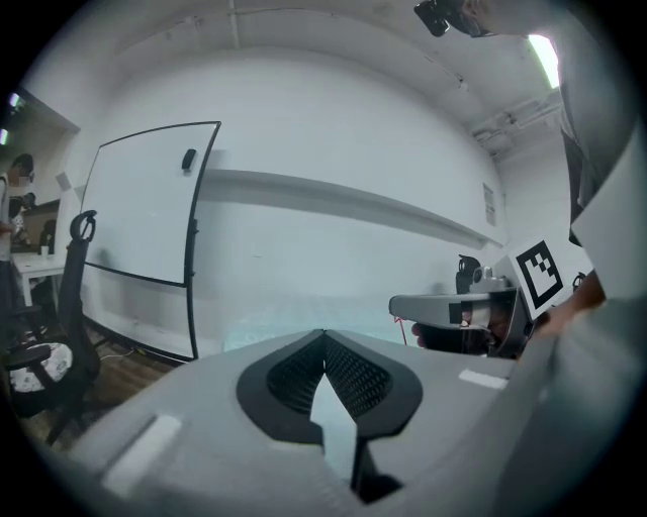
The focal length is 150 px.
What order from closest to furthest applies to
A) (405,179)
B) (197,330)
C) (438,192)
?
(197,330) → (405,179) → (438,192)

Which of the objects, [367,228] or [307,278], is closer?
[307,278]

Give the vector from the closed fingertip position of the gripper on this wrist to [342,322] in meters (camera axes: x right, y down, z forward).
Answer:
(0.075, 0.255, 0.555)

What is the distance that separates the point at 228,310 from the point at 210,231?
55.6cm

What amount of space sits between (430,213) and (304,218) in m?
1.102

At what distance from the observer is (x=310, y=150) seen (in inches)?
34.81

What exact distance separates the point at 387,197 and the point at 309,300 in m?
0.909

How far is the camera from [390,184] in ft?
3.405

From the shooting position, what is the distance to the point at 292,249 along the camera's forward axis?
1032mm

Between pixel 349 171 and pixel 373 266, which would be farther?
pixel 373 266

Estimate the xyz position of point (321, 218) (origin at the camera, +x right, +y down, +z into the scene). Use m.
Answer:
(-0.016, -0.269, 1.079)

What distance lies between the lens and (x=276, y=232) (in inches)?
39.48

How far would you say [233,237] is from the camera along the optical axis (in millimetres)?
930

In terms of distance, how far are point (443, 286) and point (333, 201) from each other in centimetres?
151.4

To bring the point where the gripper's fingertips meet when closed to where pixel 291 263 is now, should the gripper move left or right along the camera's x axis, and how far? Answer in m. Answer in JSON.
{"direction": "left", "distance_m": 0.231}

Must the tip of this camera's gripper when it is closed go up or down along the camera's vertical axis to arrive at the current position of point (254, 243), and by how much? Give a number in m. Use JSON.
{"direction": "up", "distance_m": 0.133}

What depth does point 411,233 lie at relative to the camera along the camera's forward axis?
1.298m

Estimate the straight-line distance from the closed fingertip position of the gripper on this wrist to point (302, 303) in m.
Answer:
0.799

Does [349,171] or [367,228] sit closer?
[349,171]

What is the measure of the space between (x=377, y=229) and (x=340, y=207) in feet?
1.182

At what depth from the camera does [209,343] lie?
887 mm

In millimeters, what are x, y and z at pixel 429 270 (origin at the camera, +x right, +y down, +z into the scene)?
(1064, 146, 1369)

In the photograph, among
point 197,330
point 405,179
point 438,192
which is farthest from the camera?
point 438,192

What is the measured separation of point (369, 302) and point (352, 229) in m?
0.549

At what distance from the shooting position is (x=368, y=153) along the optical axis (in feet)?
3.263

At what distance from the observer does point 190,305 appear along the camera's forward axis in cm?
60.3

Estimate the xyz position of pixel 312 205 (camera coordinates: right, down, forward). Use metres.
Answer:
(-0.081, -0.362, 1.061)
